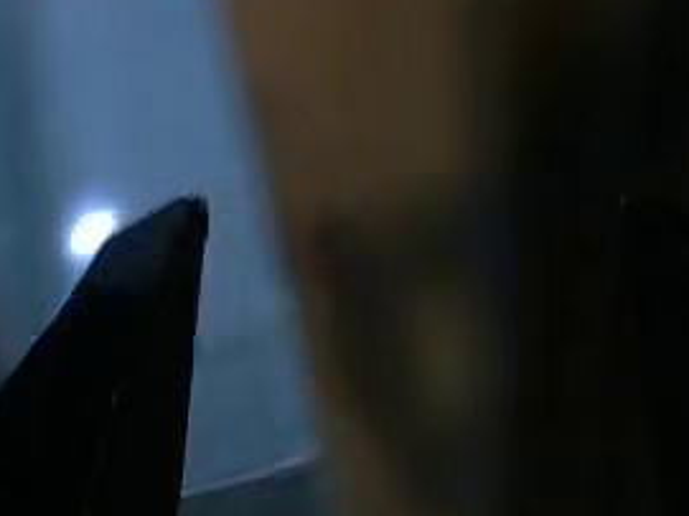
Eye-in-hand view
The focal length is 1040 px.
How far is the spot at pixel x=123, y=407 from where the picture was taken? around 80 mm
Report the depth value at the spot at pixel x=644, y=308. around 101 mm
Taking depth into account, what's the distance between the spot at pixel x=644, y=308 and the spot at pixel x=669, y=199? around 11 mm
depth from camera for the spot at pixel x=669, y=199 around 101 mm
What's the range from the camera to the spot at pixel x=652, y=418? around 98 mm
